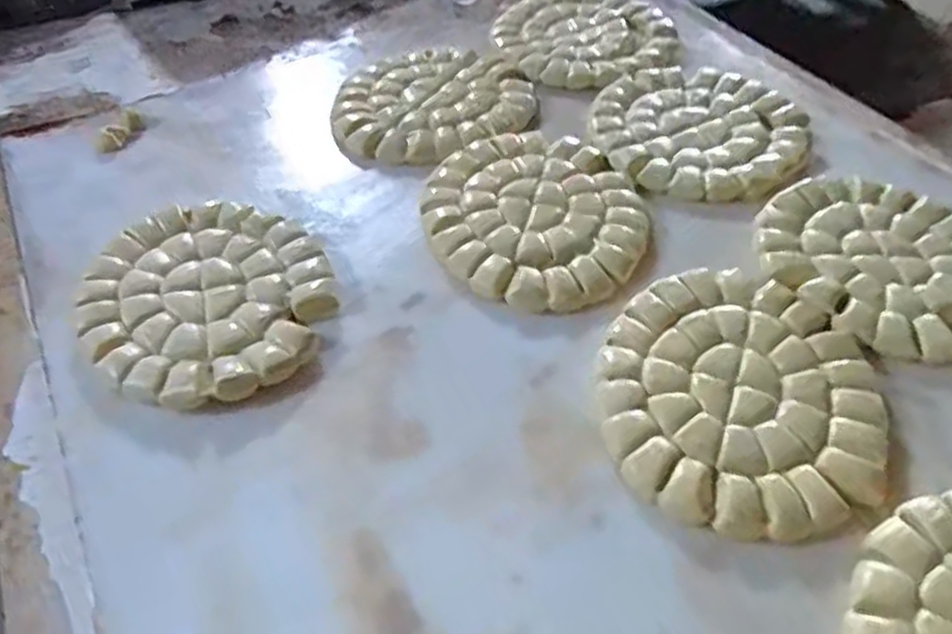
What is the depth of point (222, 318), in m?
0.84
